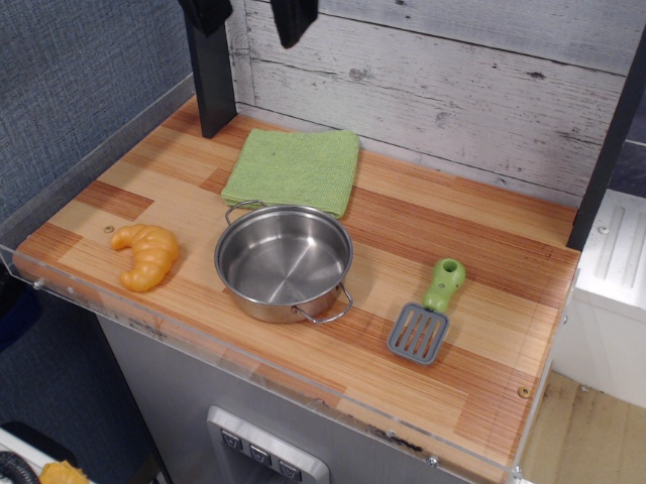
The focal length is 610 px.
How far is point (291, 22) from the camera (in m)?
0.31
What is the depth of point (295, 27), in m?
0.31
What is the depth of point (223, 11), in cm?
35.5
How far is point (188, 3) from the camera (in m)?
0.34
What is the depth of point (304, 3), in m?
0.32
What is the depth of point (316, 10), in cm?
32.3
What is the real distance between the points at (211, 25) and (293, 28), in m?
0.06
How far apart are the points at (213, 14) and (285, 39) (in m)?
0.06
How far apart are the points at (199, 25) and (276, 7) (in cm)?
6.3
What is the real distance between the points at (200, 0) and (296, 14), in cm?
6.6
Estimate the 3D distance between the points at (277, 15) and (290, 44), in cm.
1.8
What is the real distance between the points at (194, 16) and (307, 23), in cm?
6.6
